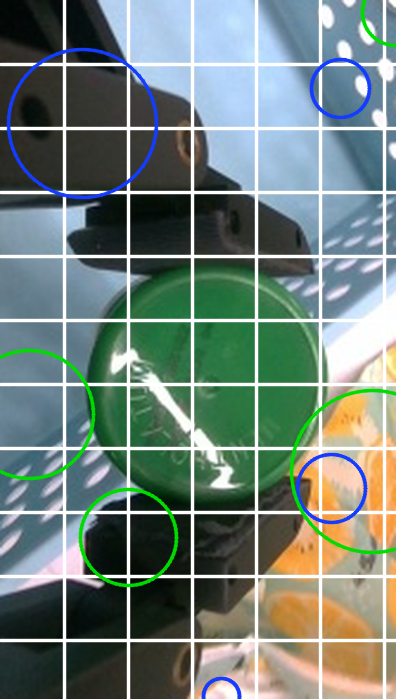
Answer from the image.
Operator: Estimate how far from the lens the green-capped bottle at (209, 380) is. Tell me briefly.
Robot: Estimated at 7.9 centimetres.
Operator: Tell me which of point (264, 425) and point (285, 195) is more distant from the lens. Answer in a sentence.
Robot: That's point (285, 195).
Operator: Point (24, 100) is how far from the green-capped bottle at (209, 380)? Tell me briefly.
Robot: About 4.5 centimetres.
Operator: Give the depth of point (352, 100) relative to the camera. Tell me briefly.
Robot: 21.0 centimetres or so.
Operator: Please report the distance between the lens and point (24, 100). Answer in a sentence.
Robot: It's roughly 5.0 centimetres from the lens.
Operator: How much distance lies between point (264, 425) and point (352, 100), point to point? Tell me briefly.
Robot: 18.2 centimetres
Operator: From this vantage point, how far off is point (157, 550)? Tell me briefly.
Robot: Somewhere near 7.6 centimetres.
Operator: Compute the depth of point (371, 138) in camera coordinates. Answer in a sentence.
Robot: Point (371, 138) sits about 21.5 centimetres away.
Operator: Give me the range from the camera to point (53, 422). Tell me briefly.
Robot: 20.9 centimetres, roughly.
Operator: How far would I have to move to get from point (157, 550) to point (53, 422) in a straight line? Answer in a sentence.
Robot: They're about 14.2 centimetres apart.
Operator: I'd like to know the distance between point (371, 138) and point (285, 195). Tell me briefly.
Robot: Approximately 4.3 centimetres.
